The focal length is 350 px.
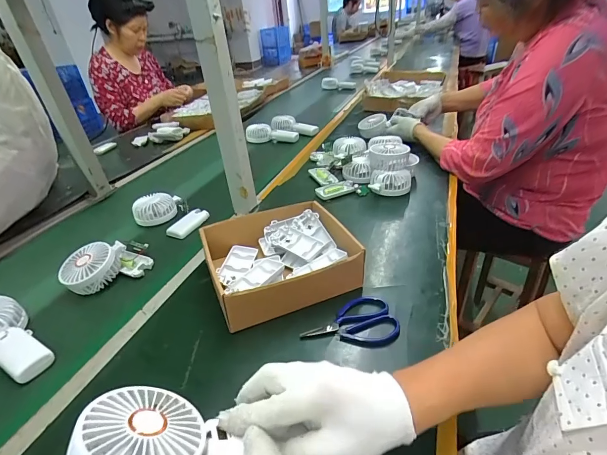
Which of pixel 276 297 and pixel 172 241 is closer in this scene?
pixel 276 297

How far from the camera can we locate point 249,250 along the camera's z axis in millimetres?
591

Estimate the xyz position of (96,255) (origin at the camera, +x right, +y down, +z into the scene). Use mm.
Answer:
(-341, 47, 568)

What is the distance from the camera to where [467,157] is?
30.90 inches

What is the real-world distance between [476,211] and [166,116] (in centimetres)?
109.3

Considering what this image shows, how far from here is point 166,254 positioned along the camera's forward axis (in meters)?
0.635

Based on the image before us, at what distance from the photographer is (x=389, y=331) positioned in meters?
0.451

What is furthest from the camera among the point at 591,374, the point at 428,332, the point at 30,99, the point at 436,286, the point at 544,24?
the point at 30,99

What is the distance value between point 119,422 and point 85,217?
756 millimetres

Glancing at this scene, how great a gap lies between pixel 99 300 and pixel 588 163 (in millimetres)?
966

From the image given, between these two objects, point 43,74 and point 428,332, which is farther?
point 43,74

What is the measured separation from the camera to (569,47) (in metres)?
0.601

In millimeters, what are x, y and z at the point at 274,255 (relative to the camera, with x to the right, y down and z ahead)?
(-49, 46, 572)

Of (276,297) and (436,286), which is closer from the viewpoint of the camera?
(276,297)

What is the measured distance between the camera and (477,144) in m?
0.755

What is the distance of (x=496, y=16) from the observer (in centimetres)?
69.6

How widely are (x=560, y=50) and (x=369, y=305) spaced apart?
567 millimetres

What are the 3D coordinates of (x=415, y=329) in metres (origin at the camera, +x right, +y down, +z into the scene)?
(0.146, 0.133, 0.453)

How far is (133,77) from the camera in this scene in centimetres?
145.4

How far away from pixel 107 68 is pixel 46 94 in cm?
77.9

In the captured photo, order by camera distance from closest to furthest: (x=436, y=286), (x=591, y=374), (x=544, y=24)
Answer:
1. (x=591, y=374)
2. (x=436, y=286)
3. (x=544, y=24)

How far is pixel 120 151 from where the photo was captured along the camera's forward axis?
3.930ft

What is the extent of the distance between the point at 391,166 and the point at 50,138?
2.547 ft
